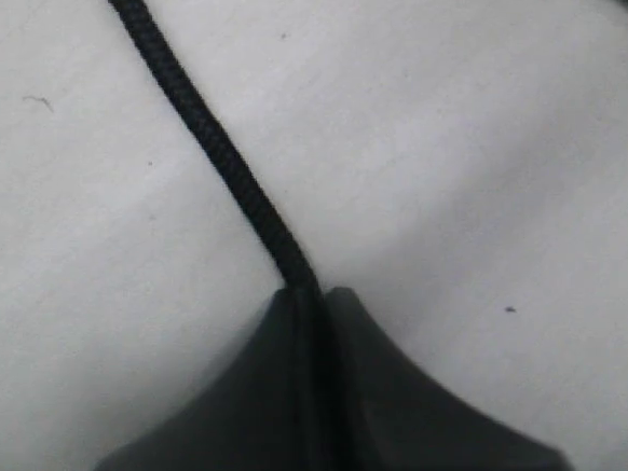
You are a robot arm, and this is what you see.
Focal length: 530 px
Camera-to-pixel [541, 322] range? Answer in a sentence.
The camera is 12.2 cm from pixel [541, 322].
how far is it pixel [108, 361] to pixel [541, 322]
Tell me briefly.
9.8 cm
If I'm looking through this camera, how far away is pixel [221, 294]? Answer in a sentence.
That's 12.1 cm.
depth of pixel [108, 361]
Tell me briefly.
12.1 cm from the camera.
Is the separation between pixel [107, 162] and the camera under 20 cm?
Yes.
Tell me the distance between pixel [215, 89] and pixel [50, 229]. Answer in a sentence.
I get 4.8 cm.
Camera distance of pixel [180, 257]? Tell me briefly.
Estimated at 12.0 cm.
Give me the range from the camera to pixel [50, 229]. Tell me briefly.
12.0 cm or so.
